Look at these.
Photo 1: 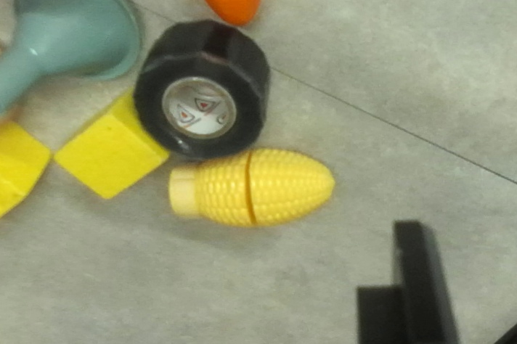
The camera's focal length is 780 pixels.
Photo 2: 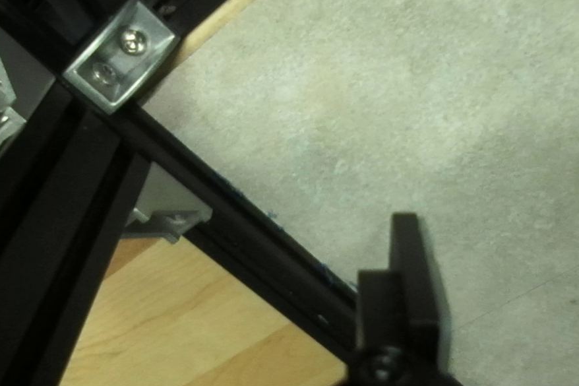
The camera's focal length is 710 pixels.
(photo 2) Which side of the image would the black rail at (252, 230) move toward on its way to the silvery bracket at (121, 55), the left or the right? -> left
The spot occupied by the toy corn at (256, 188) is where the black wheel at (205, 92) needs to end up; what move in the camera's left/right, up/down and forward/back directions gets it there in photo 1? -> right 0.017 m, down 0.038 m, forward 0.032 m
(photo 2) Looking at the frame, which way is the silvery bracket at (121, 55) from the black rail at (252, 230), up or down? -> up
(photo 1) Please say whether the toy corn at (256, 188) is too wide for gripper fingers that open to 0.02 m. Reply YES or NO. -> YES
